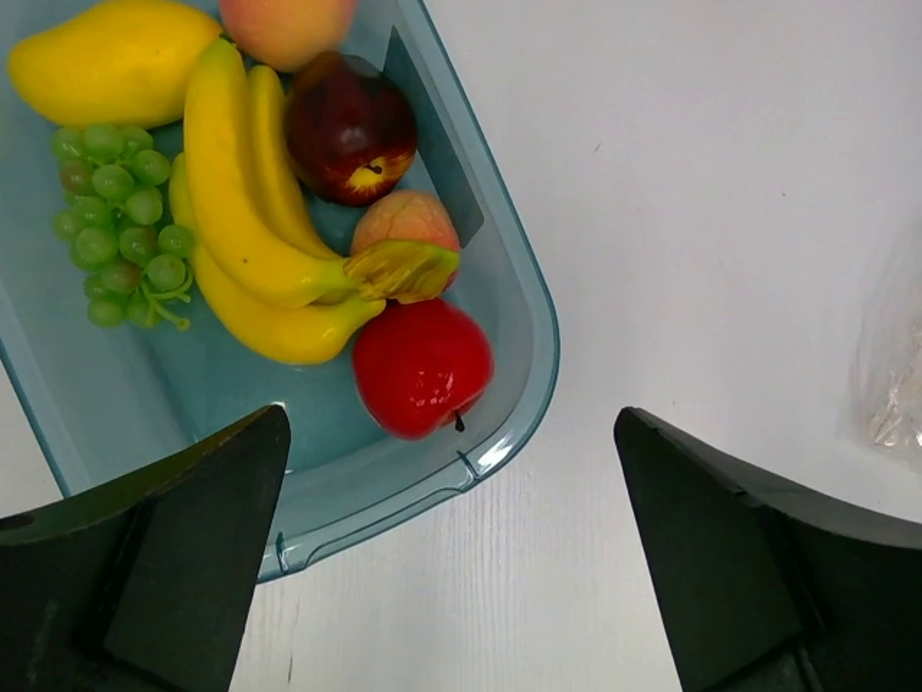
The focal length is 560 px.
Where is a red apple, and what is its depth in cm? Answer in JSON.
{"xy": [350, 121], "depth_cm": 30.0}
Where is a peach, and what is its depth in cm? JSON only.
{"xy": [280, 32], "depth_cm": 31.4}
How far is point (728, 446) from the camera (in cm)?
39.2
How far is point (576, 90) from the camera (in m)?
0.400
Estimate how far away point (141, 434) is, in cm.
31.6
